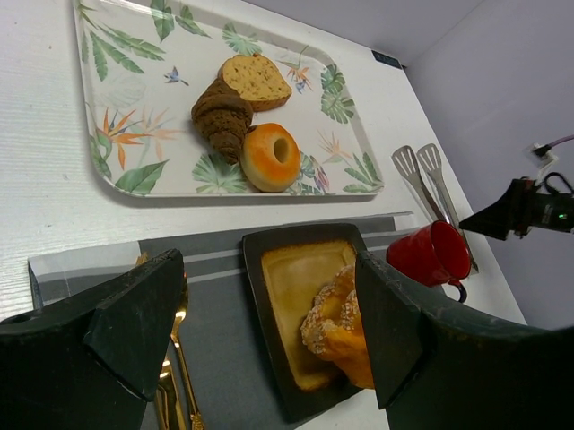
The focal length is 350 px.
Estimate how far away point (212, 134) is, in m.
0.41
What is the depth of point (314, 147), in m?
0.55
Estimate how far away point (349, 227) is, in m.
0.49
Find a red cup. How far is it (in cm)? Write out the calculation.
Location: (431, 255)
Endpoints: (402, 237), (469, 270)
Size in pixels = sqrt((469 - 402)**2 + (270 - 237)**2) = 75 px
Physical size ~ 10.3 cm
Distance from the camera = focal length * physical size / size in pixels = 350 * 10.3 / 75 = 48.1 cm
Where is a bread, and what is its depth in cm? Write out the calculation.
Location: (254, 76)
Endpoints: (234, 57), (282, 105)
Size in pixels = sqrt((282 - 234)**2 + (105 - 57)**2) = 68 px
Physical size ~ 9.4 cm
Distance from the camera = focal length * physical size / size in pixels = 350 * 9.4 / 68 = 48.4 cm
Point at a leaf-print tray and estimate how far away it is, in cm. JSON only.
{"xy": [152, 54], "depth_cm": 44.4}
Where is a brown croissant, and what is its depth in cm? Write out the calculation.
Location: (221, 116)
Endpoints: (201, 96), (243, 138)
Size in pixels = sqrt((243 - 201)**2 + (138 - 96)**2) = 59 px
Physical size ~ 6.8 cm
Distance from the camera = focal length * physical size / size in pixels = 350 * 6.8 / 59 = 40.3 cm
